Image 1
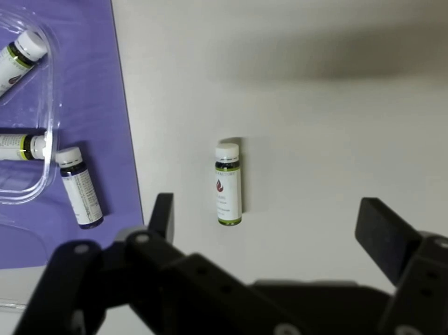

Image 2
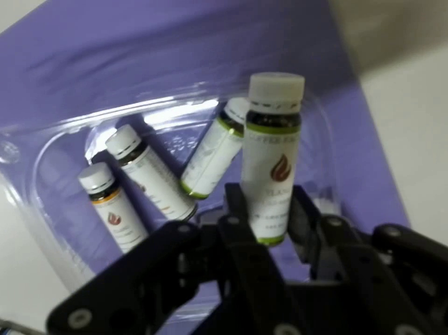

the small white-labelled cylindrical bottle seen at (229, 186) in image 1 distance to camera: 320 mm
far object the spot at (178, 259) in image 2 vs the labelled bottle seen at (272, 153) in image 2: The labelled bottle seen at (272, 153) in image 2
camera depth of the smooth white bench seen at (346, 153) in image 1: 342 mm
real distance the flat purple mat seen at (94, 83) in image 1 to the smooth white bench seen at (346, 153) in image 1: 247 mm
